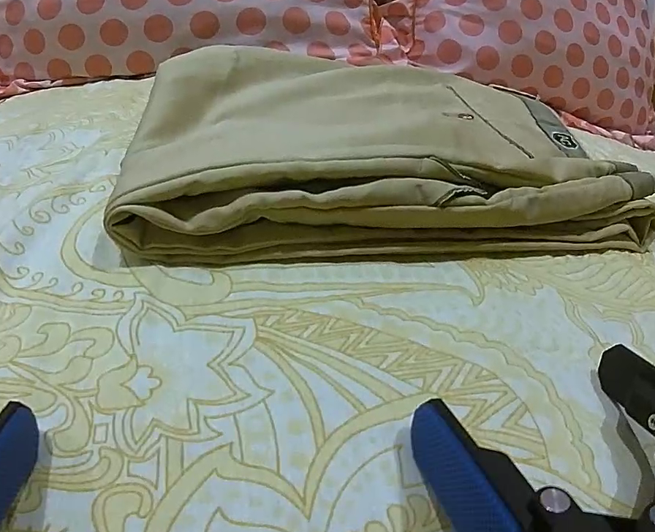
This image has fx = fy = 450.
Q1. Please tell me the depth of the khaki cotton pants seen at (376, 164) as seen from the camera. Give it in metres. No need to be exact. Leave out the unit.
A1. 0.17

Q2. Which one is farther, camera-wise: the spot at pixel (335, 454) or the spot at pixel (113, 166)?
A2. spot at pixel (113, 166)

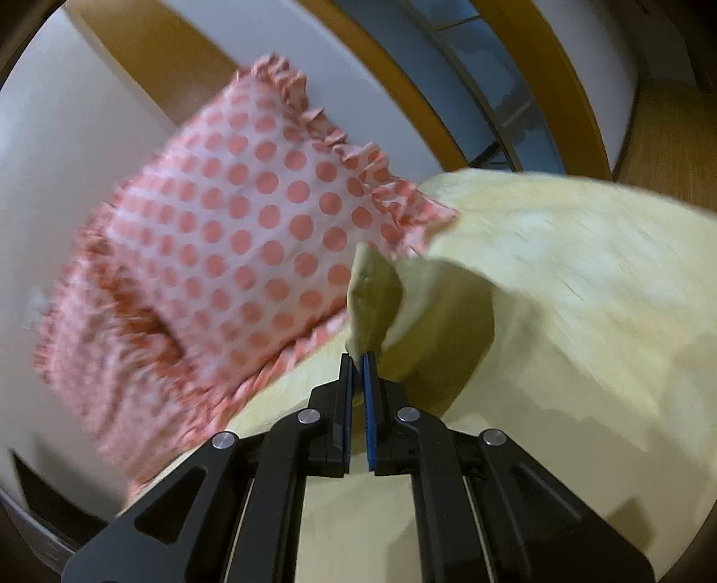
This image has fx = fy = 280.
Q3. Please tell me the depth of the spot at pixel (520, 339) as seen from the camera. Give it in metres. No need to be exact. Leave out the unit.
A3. 0.15

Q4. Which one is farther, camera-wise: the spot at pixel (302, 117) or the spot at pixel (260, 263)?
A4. spot at pixel (302, 117)

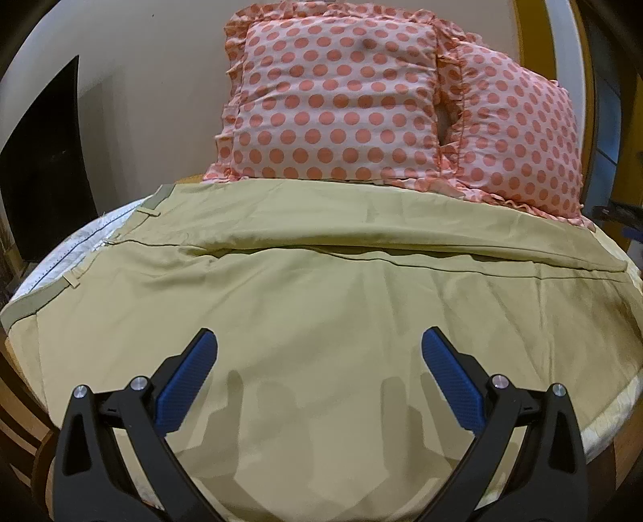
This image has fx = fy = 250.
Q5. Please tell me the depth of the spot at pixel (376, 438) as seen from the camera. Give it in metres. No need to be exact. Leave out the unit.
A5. 0.10

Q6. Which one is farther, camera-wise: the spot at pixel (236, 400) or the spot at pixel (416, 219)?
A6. spot at pixel (416, 219)

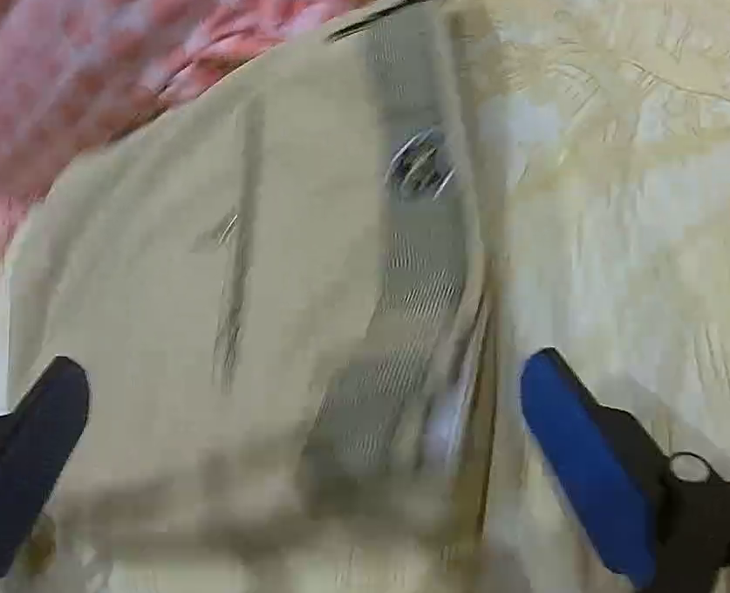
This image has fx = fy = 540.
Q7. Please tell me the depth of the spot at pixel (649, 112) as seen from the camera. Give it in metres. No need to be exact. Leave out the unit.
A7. 0.15

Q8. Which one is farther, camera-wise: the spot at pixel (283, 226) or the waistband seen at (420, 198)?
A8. spot at pixel (283, 226)

